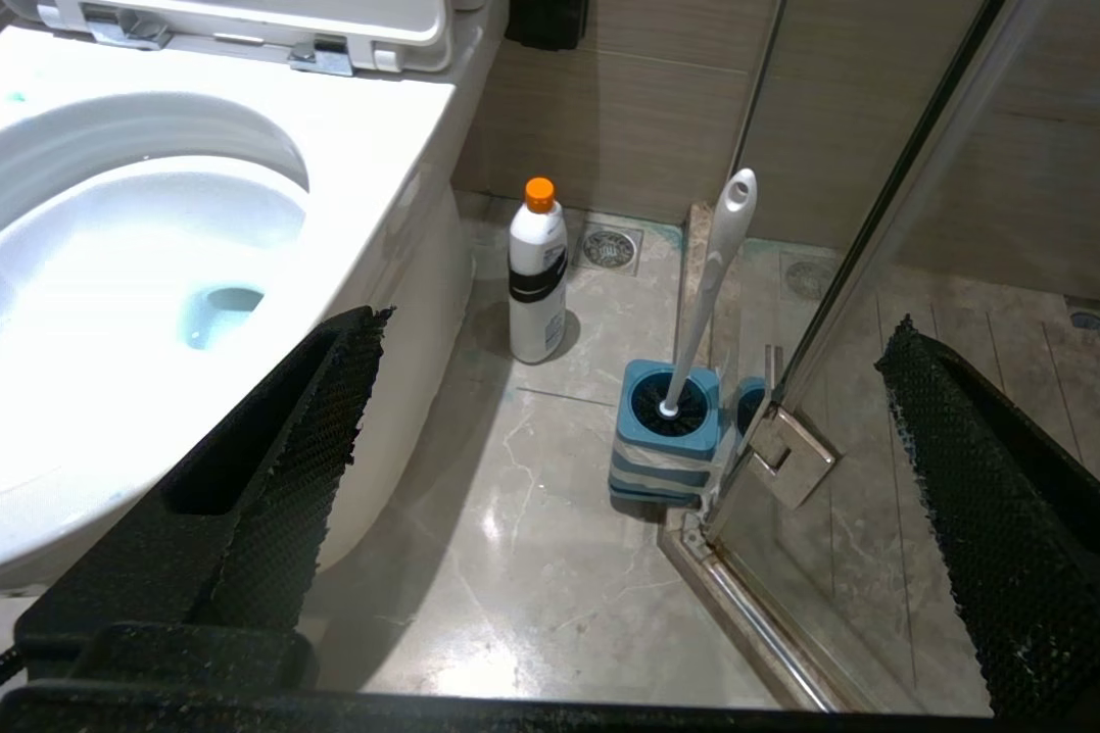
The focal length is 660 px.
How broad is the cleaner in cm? around 6.9 cm
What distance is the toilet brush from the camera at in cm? around 49.7 cm
